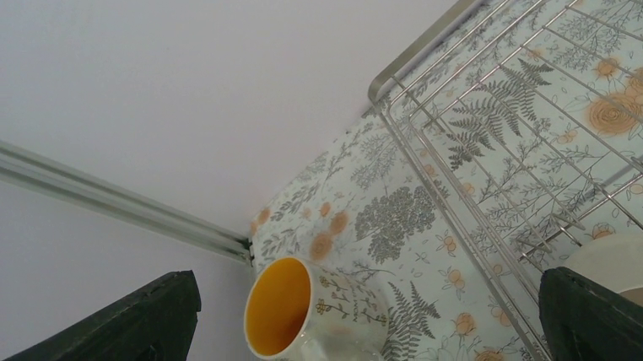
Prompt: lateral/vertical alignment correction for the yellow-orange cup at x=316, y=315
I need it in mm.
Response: 38 mm left and 169 mm down should do it.

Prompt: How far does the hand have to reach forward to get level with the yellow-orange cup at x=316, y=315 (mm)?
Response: Something like 142 mm.

